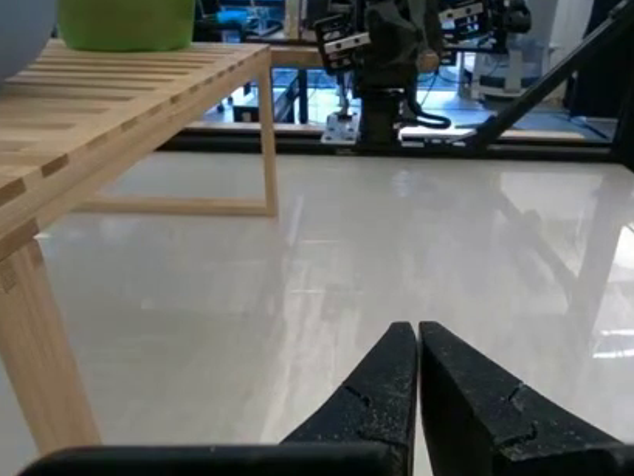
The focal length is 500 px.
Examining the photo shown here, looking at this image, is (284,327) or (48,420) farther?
(284,327)

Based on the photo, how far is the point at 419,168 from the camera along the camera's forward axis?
721 mm

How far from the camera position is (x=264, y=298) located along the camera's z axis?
16.58 inches

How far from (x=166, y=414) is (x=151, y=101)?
0.599 feet

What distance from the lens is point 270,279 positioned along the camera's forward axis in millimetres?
446

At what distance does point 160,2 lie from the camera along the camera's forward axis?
425mm

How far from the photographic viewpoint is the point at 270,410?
0.311 metres

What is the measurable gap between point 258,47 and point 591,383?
0.388 metres

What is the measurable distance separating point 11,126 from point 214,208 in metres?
0.358

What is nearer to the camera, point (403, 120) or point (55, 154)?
point (55, 154)

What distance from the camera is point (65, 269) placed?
470mm

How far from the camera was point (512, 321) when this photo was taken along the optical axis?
0.384 m

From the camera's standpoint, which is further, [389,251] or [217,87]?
[389,251]

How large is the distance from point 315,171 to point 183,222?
218 millimetres

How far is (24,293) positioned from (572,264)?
0.450m

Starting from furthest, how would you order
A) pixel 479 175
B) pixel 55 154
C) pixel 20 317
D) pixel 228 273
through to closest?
pixel 479 175 → pixel 228 273 → pixel 55 154 → pixel 20 317

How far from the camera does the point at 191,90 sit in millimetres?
300

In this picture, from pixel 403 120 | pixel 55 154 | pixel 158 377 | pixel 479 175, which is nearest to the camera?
pixel 55 154

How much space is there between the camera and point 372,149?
765 millimetres

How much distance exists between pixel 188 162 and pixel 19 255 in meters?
0.592

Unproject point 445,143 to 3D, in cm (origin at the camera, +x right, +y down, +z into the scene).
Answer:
(19.8, -14.5, 75.9)

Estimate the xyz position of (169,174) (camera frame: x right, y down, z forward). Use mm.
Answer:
(-193, -84, 693)

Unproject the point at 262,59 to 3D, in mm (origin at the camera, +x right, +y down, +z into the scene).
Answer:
(-47, -157, 457)
